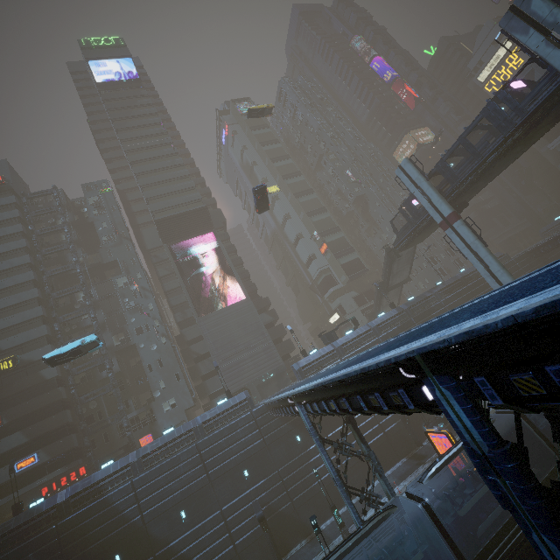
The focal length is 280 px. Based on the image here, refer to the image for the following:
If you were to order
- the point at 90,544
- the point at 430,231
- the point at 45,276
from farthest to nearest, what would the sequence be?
1. the point at 45,276
2. the point at 430,231
3. the point at 90,544

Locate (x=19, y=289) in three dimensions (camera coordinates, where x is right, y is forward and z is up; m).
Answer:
(-37.10, 39.91, -1.31)

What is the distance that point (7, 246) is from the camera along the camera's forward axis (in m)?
41.9

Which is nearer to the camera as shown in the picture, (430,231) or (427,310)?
(430,231)

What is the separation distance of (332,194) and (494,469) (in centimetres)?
7577

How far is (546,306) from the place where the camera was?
336 cm

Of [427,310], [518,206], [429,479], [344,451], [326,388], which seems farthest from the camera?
[518,206]

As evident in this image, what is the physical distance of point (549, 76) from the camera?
66.0ft

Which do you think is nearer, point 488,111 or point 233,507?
point 488,111

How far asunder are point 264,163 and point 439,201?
52795 millimetres

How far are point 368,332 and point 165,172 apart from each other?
44703mm

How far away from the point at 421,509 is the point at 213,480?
65.4 feet

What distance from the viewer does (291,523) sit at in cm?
2616

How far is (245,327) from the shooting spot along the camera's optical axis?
146 feet

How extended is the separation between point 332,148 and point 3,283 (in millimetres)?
72195

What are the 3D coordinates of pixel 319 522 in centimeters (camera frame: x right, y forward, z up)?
(378, 2658, -2305)

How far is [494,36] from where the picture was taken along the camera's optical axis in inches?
2904

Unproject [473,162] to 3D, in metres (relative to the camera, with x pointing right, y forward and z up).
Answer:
(18.30, 26.44, 11.11)

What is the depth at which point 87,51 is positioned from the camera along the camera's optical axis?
5750cm

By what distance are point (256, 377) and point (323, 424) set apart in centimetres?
1396

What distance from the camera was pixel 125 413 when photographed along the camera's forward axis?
3625 centimetres

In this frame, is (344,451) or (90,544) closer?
(344,451)

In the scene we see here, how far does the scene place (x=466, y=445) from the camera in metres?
6.30
